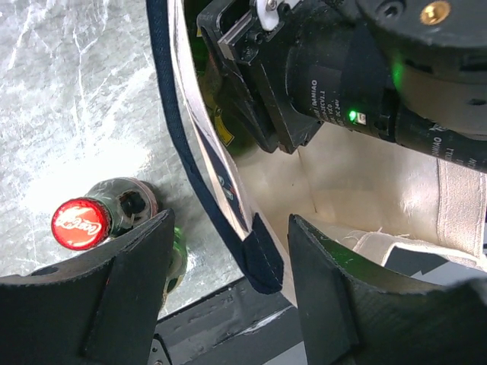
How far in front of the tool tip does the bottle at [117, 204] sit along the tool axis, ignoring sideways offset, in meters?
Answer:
Approx. 0.025 meters.
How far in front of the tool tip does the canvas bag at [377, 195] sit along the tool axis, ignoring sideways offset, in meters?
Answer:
Approx. 0.096 meters.
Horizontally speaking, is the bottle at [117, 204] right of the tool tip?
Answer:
No.
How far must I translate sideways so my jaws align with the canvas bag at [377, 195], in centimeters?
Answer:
Right: 13.6 centimeters.
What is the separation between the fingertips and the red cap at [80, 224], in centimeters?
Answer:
Approx. 7.6 centimeters.
